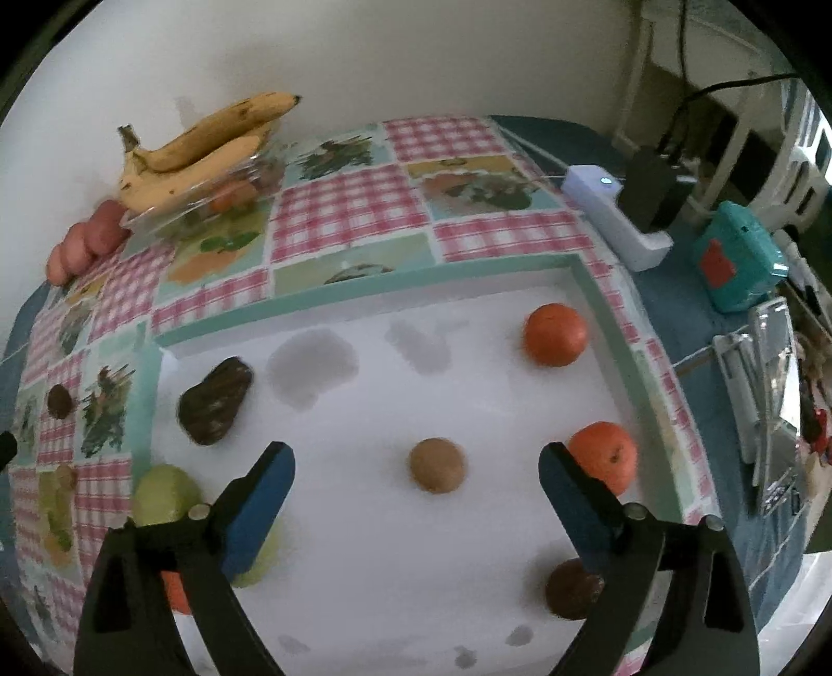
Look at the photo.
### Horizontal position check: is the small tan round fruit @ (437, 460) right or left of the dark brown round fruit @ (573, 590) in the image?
Left.

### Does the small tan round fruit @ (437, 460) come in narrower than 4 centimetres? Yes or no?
Yes.

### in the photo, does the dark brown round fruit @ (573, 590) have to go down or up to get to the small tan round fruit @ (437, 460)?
Up.

